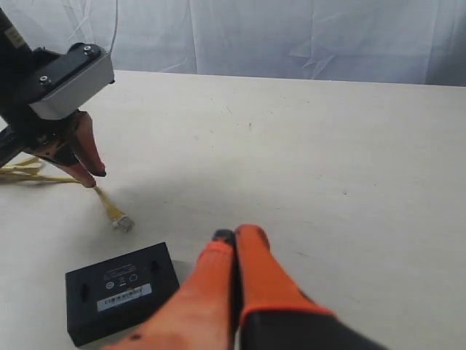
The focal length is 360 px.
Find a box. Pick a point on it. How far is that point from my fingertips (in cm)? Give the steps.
Where the fingertips would meet: pixel (237, 260), depth ≈ 12.0 cm
Box: pixel (120, 292), depth ≈ 28.0 cm
Forward = object depth - fingertip depth = 28.0 - 12.0 = 16.0 cm
Right of the fingertips ≈ -8.8 cm
Down from the fingertips ≈ 6.9 cm
Distance = √(forward² + right² + down²) = √(16.0² + (-8.8)² + 6.9²) = 19.5 cm
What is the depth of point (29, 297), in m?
0.303
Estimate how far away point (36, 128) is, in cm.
28.9
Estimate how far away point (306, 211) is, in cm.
37.8
